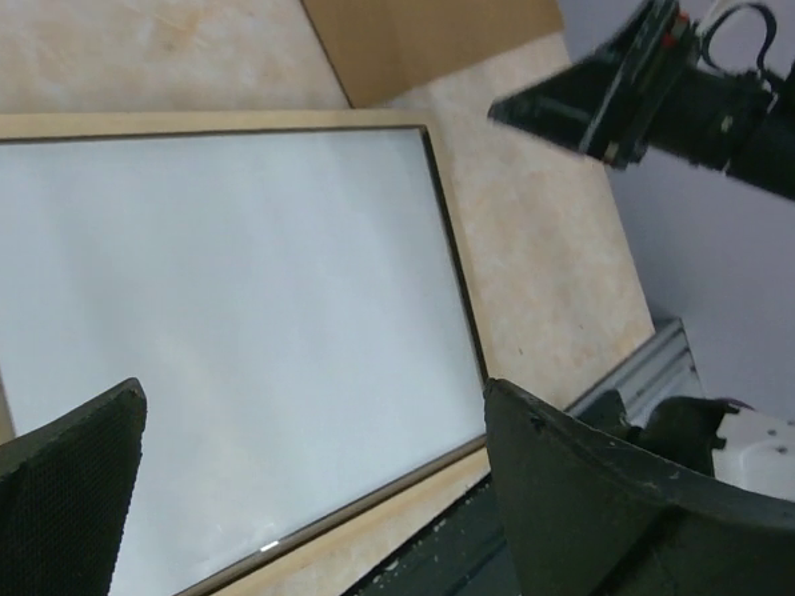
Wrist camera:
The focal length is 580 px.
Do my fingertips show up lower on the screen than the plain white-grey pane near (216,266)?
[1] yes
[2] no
[1] yes
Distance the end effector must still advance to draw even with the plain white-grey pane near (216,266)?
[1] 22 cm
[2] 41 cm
[1] 22 cm
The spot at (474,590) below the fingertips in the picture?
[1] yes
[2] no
[1] yes
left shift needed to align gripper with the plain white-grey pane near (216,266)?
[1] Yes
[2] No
[1] Yes
